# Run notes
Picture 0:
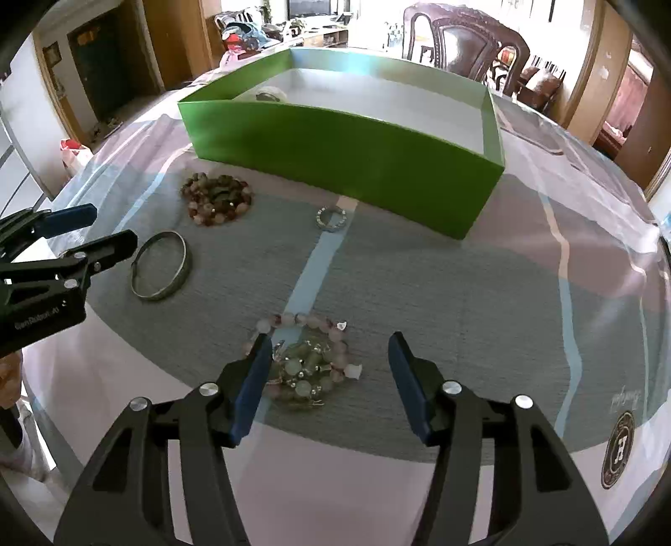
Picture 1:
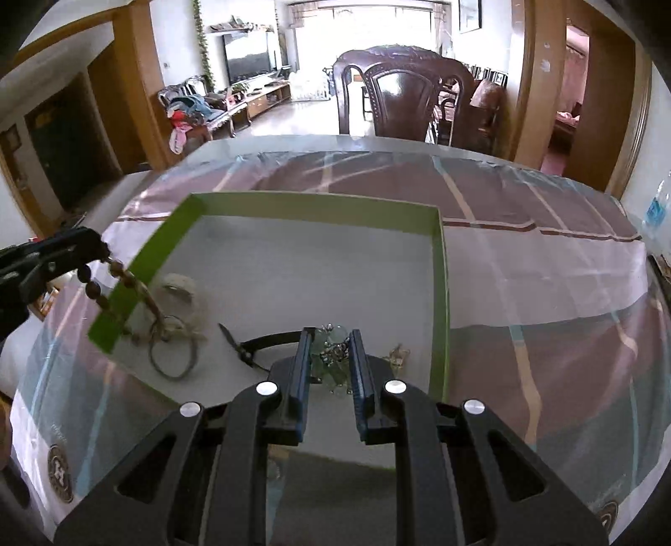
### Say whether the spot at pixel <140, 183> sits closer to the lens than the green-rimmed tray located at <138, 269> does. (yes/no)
no

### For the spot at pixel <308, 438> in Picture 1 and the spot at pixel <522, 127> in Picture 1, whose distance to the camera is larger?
the spot at pixel <522, 127> in Picture 1

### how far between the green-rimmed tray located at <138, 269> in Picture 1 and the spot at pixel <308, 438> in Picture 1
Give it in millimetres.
222 mm

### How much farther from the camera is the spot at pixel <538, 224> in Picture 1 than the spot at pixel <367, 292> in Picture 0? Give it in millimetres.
143 mm

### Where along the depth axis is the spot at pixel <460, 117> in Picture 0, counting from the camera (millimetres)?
252 mm

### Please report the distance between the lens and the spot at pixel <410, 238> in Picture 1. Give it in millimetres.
242 mm

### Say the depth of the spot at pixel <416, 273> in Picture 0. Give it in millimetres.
165 mm

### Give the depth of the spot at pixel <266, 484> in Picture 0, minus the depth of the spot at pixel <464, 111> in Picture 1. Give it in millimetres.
-511 mm

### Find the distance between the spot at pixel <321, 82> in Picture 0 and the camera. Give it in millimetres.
295 mm

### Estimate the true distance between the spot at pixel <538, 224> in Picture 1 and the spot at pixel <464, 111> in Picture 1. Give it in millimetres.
539 mm

